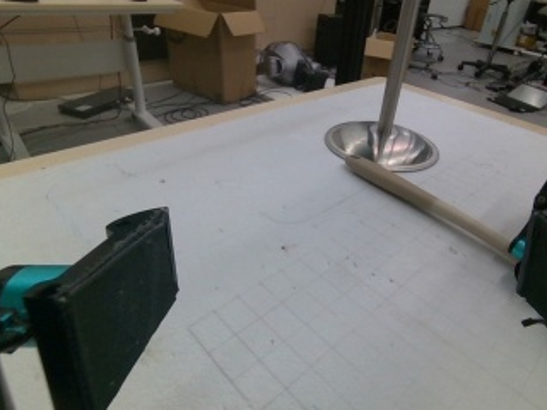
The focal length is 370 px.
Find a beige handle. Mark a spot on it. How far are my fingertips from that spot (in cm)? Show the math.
Where the fingertips would meet: at (343, 225), depth ≈ 11.2 cm
Beige handle: at (363, 166), depth ≈ 40.8 cm
Ahead = object depth − fingertip depth = 40.8 − 11.2 = 29.6 cm
Right of the fingertips ≈ 5.0 cm
Down from the fingertips ≈ -4.8 cm
Total distance = √(ahead² + right² + down²) = √(29.6² + 5.0² + (-4.8)²) = 30.4 cm
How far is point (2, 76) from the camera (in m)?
1.50
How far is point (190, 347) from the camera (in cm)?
21.7
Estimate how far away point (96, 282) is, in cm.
6.0
